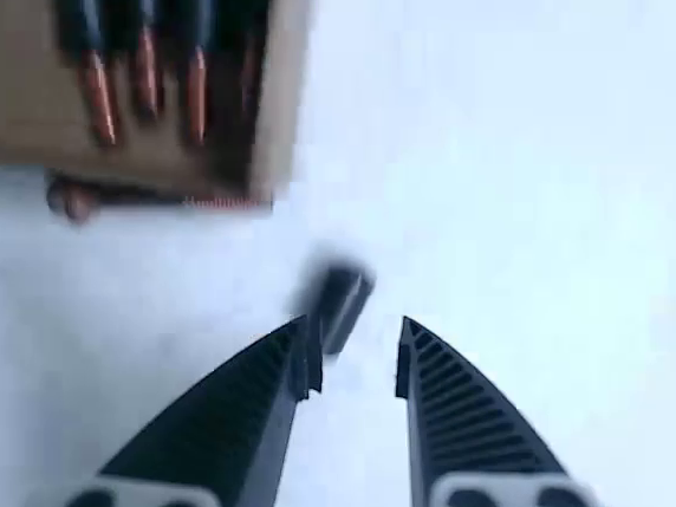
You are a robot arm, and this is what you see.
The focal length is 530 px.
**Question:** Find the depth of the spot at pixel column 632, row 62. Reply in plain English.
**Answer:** The depth of the spot at pixel column 632, row 62 is 19.0 centimeters.

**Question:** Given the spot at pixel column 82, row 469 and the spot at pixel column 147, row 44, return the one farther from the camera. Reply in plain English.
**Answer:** As for the spot at pixel column 82, row 469 and the spot at pixel column 147, row 44, the farther away is the spot at pixel column 82, row 469.

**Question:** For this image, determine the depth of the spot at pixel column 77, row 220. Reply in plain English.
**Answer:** The scene depth at the spot at pixel column 77, row 220 is 20.2 centimeters.

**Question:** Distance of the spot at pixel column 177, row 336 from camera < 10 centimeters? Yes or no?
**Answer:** No.

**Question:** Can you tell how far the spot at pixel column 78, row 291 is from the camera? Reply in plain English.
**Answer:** From the viewpoint of this photo, the spot at pixel column 78, row 291 is 21.1 centimeters away.

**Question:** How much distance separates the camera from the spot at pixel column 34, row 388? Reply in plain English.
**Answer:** The z-distance from the camera to the spot at pixel column 34, row 388 is 22.0 centimeters.

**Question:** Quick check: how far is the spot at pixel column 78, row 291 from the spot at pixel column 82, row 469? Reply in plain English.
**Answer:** The direct distance between the spot at pixel column 78, row 291 and the spot at pixel column 82, row 469 works out to 7.8 centimeters.

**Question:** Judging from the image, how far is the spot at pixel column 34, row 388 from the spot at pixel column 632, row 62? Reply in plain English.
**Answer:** A straight line from the spot at pixel column 34, row 388 to the spot at pixel column 632, row 62 would be 26.2 centimeters long.

